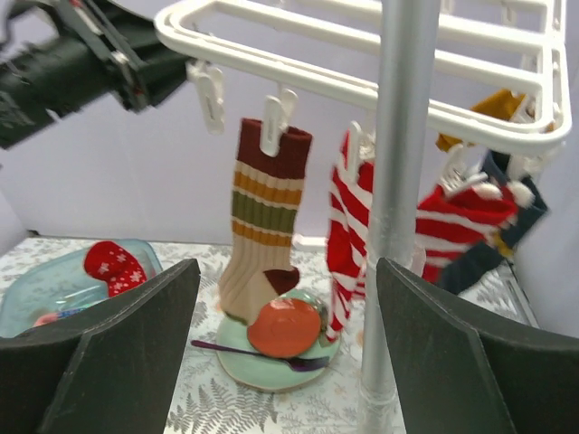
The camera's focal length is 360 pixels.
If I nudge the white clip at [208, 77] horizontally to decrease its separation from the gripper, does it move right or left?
right
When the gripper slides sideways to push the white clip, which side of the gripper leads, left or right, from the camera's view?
left
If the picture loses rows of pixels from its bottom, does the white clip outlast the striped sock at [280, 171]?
yes
